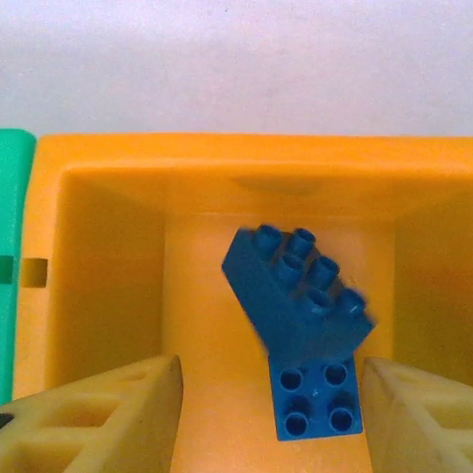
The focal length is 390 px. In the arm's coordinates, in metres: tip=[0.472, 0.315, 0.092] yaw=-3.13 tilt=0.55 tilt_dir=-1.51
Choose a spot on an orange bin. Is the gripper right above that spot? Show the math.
Orange bin: pixel (279, 158)
Going straight down, the gripper lands at: (274, 355)
Gap right in the picture ≈ 0.003 m
Gap up in the picture ≈ 0.052 m
Picture right, in the arm's axes = (cos(yaw), sin(yaw)) = (cos(-3.13), sin(-3.13)) = (-1.000, -0.012)
Picture up, in the arm's axes = (-sin(yaw), cos(yaw)) = (0.012, -1.000)
Move = gap right · picture right + gap up · picture up = 0.003 · (-1.000, -0.012) + 0.052 · (0.012, -1.000) = (-0.002, -0.052) m
Target = tip + move = (0.472, 0.315) + (-0.002, -0.052) = (0.470, 0.263) m
Length of the move = √((-0.002)² + (-0.052)²) = 0.052 m
Lined up (within 0.02 m)? 0.052 ≥ 0.02, so no
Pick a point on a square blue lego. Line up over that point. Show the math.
Square blue lego: pixel (316, 398)
Going straight down, the gripper lands at: (274, 355)
Gap right in the picture ≈ 0.015 m
Gap up in the picture ≈ -0.019 m
Picture right, in the arm's axes = (cos(yaw), sin(yaw)) = (cos(-3.13), sin(-3.13)) = (-1.000, -0.012)
Picture up, in the arm's axes = (-sin(yaw), cos(yaw)) = (0.012, -1.000)
Move = gap right · picture right + gap up · picture up = 0.015 · (-1.000, -0.012) + (-0.019) · (0.012, -1.000) = (-0.015, 0.019) m
Target = tip + move = (0.472, 0.315) + (-0.015, 0.019) = (0.457, 0.334) m
Length of the move = √((-0.015)² + 0.019²) = 0.024 m
Already lined up (within 0.02 m)? 0.024 ≥ 0.02, so no
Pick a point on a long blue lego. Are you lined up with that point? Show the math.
Long blue lego: pixel (294, 292)
Going straight down, the gripper lands at: (274, 355)
Gap right in the picture ≈ 0.006 m
Gap up in the picture ≈ 0.019 m
Picture right, in the arm's axes = (cos(yaw), sin(yaw)) = (cos(-3.13), sin(-3.13)) = (-1.000, -0.012)
Picture up, in the arm's axes = (-sin(yaw), cos(yaw)) = (0.012, -1.000)
Move = gap right · picture right + gap up · picture up = 0.006 · (-1.000, -0.012) + 0.019 · (0.012, -1.000) = (-0.006, -0.019) m
Target = tip + move = (0.472, 0.315) + (-0.006, -0.019) = (0.466, 0.296) m
Length of the move = √((-0.006)² + (-0.019)²) = 0.01992 m
Lined up (within 0.02 m)? 0.01992 < 0.02, so yes
